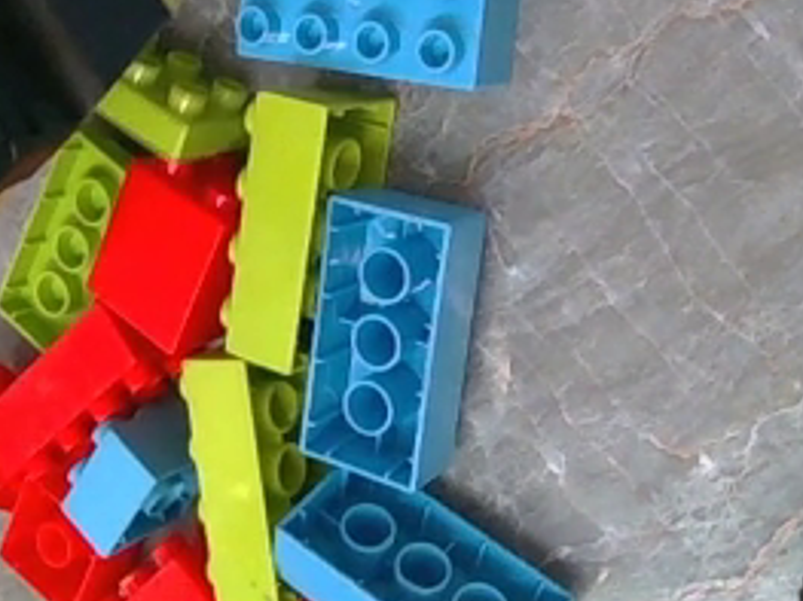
Prompt: Depth to the light-blue studded plastic brick @ x=380, y=556, please. (in m) Reply in plain English.
Response: I'd say 0.28 m.

Prompt: Determine the physical width of the light blue studded plastic brick @ x=401, y=251. (in m) Reply in plain English.
Response: It's about 0.04 m across.

Prompt: Can u tell how long the light blue studded plastic brick @ x=401, y=251 is
(in m) Reply in plain English.
Response: It's about 0.07 m long.

